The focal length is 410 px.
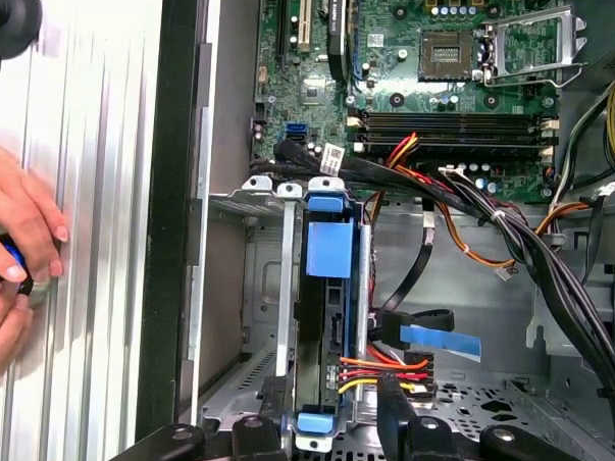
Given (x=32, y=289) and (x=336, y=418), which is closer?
(x=336, y=418)

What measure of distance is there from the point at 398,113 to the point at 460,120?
4.9 cm

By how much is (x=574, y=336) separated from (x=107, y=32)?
452mm

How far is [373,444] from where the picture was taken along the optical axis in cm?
19.5

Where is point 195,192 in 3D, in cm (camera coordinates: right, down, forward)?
(-5.3, -1.8, 19.2)

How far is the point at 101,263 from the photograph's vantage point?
379 millimetres

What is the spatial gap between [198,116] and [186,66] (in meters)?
0.024

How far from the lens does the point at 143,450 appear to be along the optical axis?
97 millimetres

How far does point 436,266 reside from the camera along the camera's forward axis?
1.121ft

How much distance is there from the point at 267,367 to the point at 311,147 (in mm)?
174

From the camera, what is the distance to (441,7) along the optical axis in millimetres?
330

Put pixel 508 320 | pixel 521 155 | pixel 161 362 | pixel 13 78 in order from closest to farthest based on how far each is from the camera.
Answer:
pixel 161 362, pixel 521 155, pixel 508 320, pixel 13 78

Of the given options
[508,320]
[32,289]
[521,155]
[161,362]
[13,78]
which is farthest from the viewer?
[13,78]

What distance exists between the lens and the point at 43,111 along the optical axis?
1.289 feet

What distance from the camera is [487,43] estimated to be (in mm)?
323

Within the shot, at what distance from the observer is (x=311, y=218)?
0.198 meters

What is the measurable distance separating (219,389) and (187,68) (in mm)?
180

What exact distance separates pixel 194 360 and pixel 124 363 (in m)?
0.222

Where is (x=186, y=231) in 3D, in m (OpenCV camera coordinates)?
(-0.057, 0.000, 0.189)

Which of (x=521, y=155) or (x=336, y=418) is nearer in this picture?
(x=336, y=418)

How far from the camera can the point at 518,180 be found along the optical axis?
32.0 centimetres

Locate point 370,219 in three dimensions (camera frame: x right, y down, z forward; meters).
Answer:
(0.044, -0.008, 0.284)

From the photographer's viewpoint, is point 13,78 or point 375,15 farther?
point 13,78
